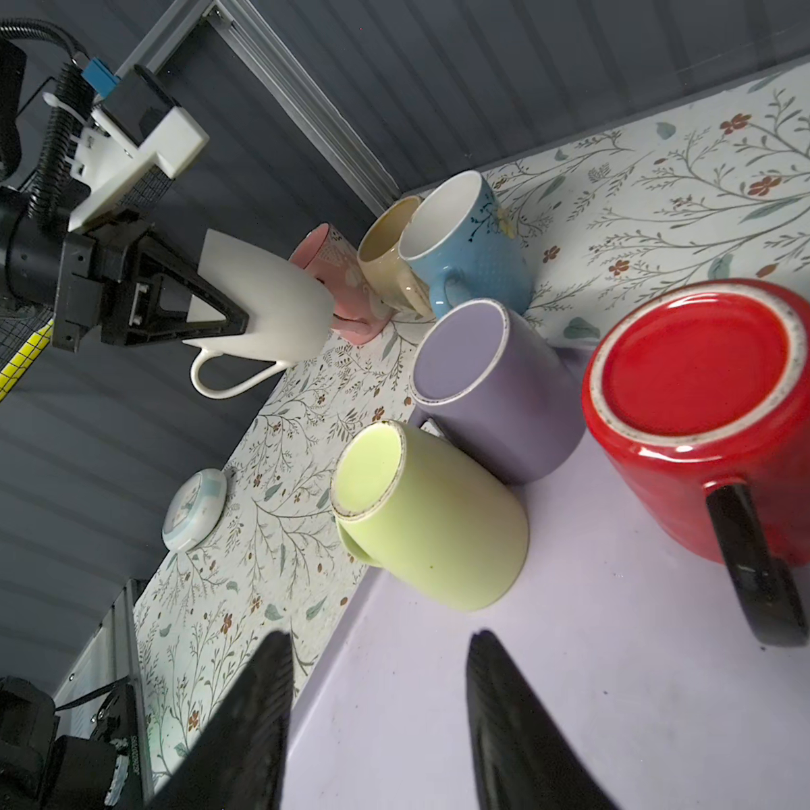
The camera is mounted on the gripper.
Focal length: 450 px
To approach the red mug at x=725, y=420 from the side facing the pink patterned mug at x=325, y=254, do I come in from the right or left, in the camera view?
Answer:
left
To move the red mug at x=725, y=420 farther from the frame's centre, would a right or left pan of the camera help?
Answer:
left
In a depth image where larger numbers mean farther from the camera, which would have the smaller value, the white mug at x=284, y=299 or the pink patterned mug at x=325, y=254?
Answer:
the white mug
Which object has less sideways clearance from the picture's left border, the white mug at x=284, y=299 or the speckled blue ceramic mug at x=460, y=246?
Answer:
the white mug
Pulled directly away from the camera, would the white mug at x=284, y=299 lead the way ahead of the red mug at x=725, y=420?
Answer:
yes
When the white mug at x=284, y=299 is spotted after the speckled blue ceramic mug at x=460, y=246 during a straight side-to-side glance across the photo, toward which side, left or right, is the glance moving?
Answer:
left
